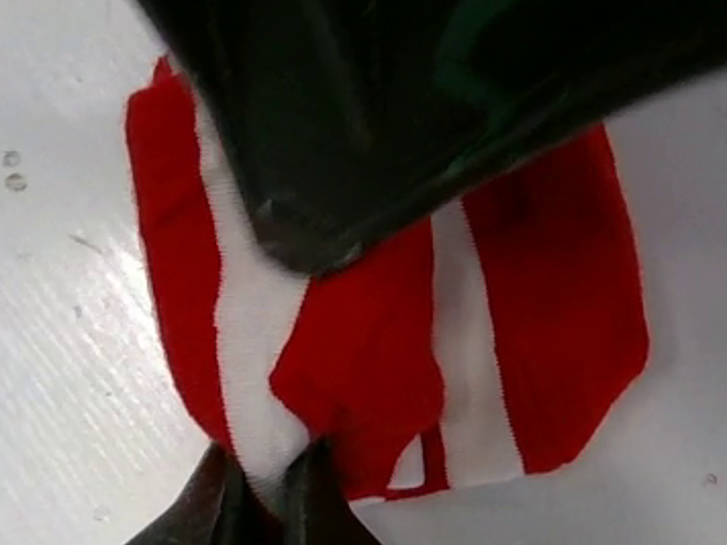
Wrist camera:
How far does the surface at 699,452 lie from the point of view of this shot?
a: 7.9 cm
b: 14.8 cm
b: 14.8 cm
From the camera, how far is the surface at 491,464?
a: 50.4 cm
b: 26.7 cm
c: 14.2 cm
c: 14.2 cm
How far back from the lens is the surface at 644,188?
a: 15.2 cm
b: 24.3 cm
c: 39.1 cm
a: 15.2 cm
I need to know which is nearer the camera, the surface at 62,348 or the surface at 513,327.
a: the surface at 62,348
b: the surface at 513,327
b: the surface at 513,327
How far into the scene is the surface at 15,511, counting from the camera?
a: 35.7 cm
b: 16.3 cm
b: 16.3 cm
